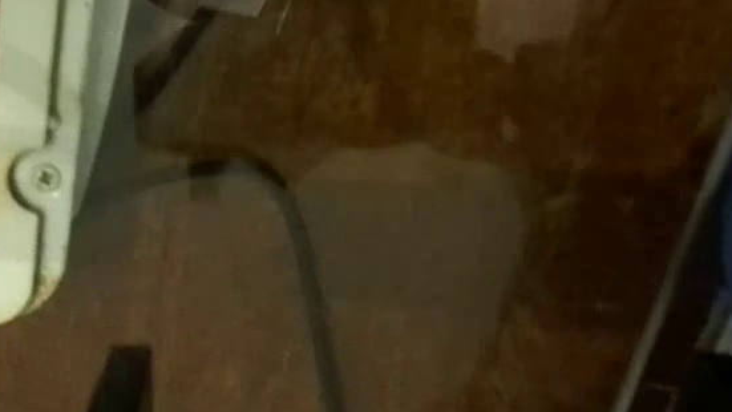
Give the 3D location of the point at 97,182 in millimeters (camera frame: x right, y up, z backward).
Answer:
(-68, 6, -241)

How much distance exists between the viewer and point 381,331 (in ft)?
0.838

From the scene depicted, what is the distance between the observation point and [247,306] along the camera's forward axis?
25.2cm

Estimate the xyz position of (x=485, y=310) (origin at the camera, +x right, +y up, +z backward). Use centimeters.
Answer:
(3.0, -2.7, -25.3)

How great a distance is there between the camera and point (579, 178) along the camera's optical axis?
0.794 ft

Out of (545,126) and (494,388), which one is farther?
(494,388)

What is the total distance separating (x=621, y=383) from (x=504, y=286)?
41 millimetres

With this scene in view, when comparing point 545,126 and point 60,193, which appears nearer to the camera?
point 60,193

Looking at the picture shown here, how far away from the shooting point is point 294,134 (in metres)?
0.238

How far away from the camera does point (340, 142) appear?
239 mm

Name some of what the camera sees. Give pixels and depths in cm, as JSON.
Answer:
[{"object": "screw", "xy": [44, 178], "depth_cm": 19.4}, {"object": "oven rack", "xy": [647, 347], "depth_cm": 25.7}]

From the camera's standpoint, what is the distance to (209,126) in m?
0.237

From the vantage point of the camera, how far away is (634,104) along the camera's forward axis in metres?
0.237

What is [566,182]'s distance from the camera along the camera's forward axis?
24.3cm

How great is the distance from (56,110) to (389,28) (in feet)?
0.263

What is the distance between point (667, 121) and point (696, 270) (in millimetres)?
39

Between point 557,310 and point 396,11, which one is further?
point 557,310

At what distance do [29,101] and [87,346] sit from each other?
8.9 cm
